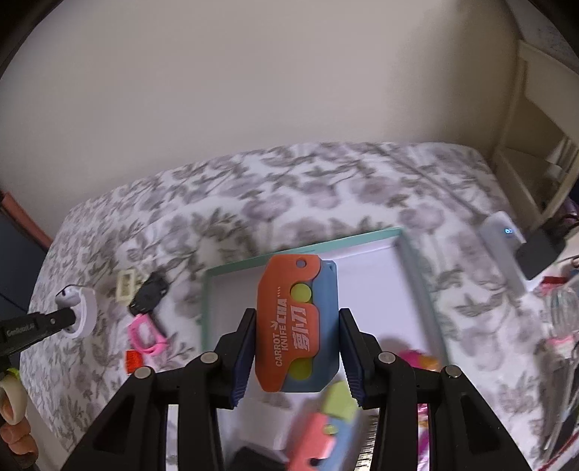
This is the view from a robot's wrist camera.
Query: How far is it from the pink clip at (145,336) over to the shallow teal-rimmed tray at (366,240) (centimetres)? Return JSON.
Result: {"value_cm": 30.1}
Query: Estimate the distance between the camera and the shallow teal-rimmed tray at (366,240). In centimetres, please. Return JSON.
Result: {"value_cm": 23.5}
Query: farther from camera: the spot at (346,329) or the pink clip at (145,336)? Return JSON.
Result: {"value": "pink clip at (145,336)"}
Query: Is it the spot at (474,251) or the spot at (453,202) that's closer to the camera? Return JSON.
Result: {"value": "spot at (474,251)"}
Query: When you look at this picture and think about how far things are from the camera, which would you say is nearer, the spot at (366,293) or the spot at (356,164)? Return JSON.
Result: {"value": "spot at (366,293)"}
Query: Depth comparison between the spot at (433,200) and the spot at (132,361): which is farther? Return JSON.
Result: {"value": "spot at (433,200)"}
